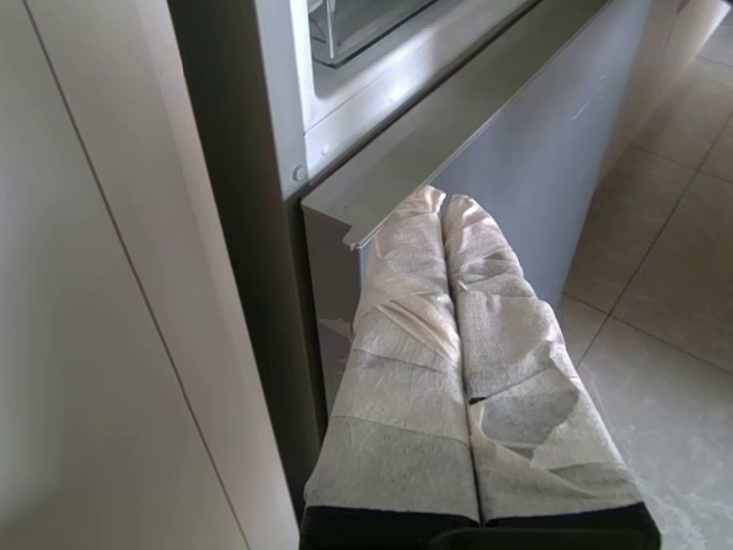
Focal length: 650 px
Question: Which is nearer to us in this shot, the spot at pixel (277, 540) or the spot at pixel (17, 105)?
a) the spot at pixel (277, 540)
b) the spot at pixel (17, 105)
Answer: b

Question: Give me the depth of the spot at pixel (22, 96).
a) 146 mm
b) 271 mm
Answer: b

Question: Which is the closer of the two, the spot at pixel (685, 222) or the spot at pixel (554, 250)?
a) the spot at pixel (685, 222)
b) the spot at pixel (554, 250)
Answer: b

Question: distance from camera to the spot at pixel (15, 172)?
a) 851 mm
b) 283 mm
c) 1475 mm
d) 491 mm
Answer: b

Question: I want to know how far the spot at pixel (179, 454) is from the camera.
a) 234 mm
b) 500 mm
Answer: b

Question: I'm wondering how far the spot at pixel (179, 454) is from the spot at pixel (22, 96).
a) 661 mm
b) 145 mm
c) 309 mm
Answer: c

